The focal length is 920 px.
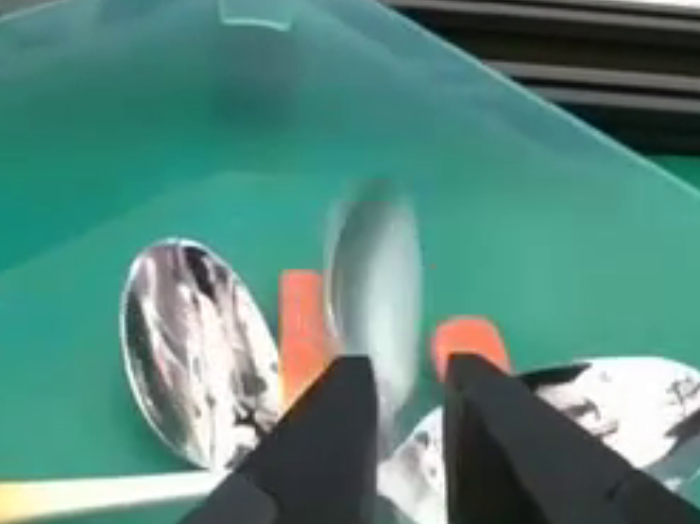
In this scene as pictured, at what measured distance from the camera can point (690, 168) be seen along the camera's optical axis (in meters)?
0.30

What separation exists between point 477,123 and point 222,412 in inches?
3.66

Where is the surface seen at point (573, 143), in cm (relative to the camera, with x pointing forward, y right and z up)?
(20.9, 5.1, 2.7)

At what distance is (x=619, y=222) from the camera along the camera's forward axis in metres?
0.21

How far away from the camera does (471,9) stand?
1.077ft

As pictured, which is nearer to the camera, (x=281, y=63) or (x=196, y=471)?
(x=196, y=471)

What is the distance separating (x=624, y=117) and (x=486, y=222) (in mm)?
92

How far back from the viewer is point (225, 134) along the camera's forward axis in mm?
263

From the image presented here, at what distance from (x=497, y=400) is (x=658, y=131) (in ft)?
0.78

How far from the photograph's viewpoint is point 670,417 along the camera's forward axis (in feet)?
0.61

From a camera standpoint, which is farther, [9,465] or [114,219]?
[114,219]

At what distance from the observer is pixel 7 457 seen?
19.3 centimetres

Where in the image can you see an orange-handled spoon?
(375, 338)

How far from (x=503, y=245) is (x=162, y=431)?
97mm

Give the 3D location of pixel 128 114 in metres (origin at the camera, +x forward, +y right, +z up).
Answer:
(0.239, -0.058, 0.039)

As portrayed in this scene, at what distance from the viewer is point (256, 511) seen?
66 mm

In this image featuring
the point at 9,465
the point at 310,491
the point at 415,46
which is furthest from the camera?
the point at 415,46

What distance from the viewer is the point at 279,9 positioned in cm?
24.5
